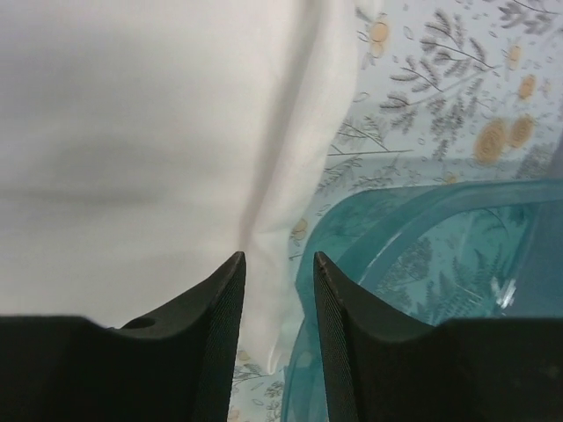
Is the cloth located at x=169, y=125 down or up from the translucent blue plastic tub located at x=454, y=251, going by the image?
Up
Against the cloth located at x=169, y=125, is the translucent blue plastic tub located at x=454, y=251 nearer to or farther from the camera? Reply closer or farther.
Farther
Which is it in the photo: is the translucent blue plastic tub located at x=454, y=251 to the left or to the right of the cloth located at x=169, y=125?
Right
